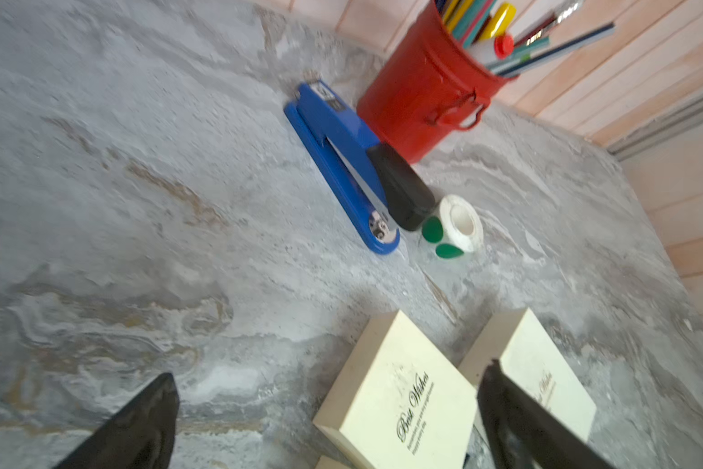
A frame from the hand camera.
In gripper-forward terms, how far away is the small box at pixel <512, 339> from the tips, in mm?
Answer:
about 107 millimeters
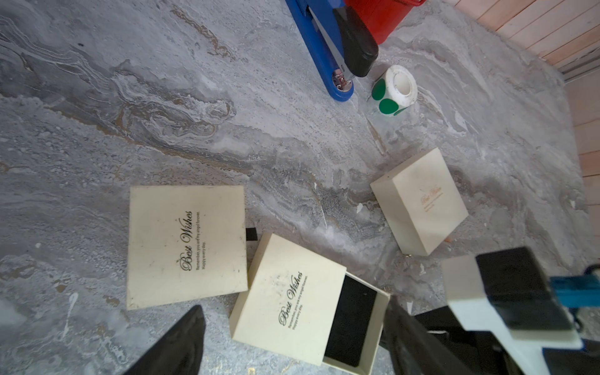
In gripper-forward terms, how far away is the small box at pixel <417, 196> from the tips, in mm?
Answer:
about 149 millimeters
